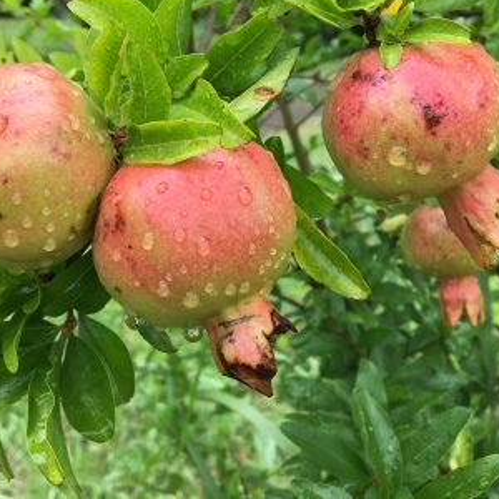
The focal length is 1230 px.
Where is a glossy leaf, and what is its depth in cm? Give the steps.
Location: (87, 391)
Edge pixels: (72, 335), (98, 441)
Size in pixels = sqrt((98 - 72)^2 + (441 - 335)^2) = 109 px
Physical size ≈ 3.8 cm
Depth = focal length * physical size / size in pixels = 1230 * 3.8 / 109 = 42.9 cm
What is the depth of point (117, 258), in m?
0.360
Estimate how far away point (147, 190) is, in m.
0.357
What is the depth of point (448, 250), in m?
0.566
